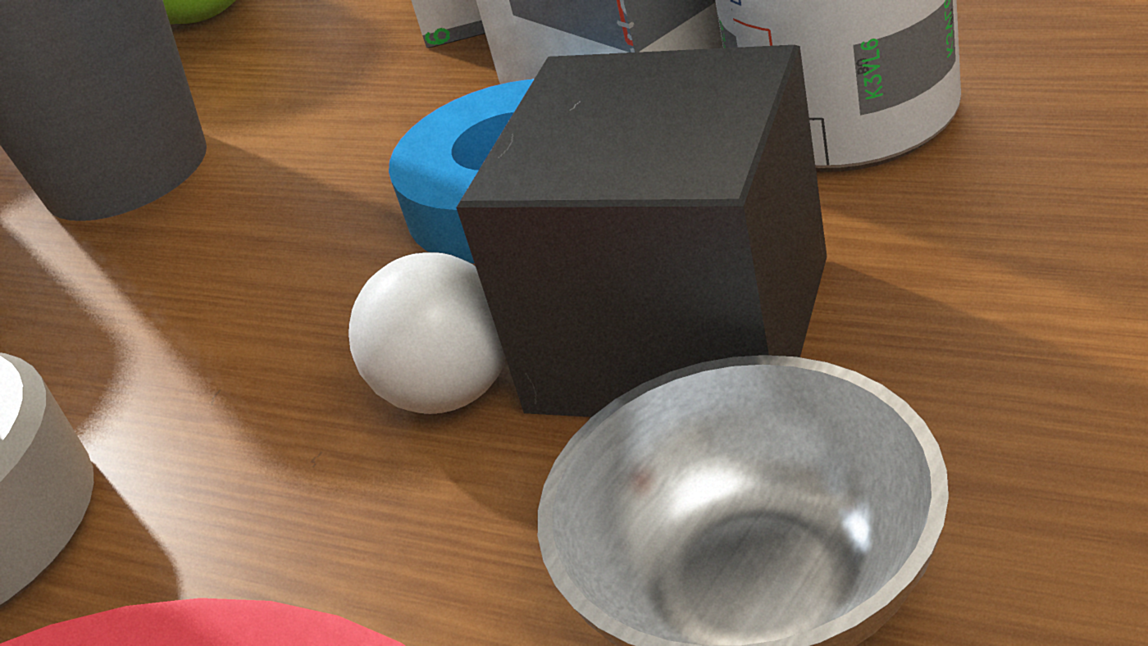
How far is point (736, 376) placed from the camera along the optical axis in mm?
290

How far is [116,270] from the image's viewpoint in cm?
43.2

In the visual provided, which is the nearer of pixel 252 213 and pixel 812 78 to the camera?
pixel 812 78

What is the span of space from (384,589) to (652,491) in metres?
0.06

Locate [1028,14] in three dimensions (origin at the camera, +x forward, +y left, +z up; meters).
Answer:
(0.432, -0.145, 0.098)

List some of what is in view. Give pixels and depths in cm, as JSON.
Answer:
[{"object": "bowl", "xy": [744, 507], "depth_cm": 29.0}]

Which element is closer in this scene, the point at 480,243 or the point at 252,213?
the point at 480,243

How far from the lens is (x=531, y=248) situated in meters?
0.30

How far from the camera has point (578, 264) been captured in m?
0.30

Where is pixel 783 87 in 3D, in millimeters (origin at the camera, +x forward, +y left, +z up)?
(305, -47, 53)

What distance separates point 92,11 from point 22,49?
0.02 meters

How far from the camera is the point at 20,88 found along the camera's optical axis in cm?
42.3

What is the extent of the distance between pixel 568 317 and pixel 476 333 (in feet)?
0.08

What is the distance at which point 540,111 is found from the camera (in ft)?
1.05

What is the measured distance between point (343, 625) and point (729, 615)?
0.253 ft

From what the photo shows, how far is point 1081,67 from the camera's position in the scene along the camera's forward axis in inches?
15.79

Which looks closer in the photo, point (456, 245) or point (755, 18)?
point (755, 18)

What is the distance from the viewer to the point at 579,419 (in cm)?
33.0
